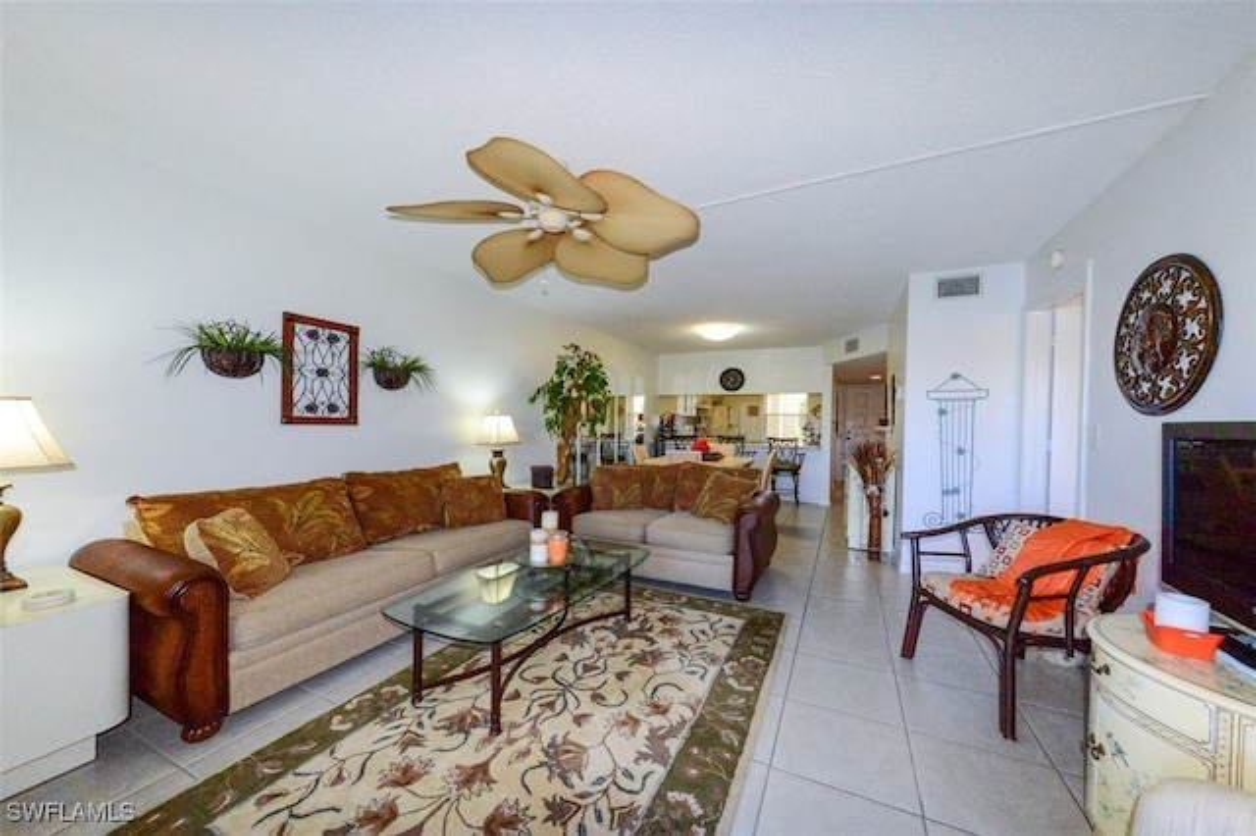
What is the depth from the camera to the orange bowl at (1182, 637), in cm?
122.4
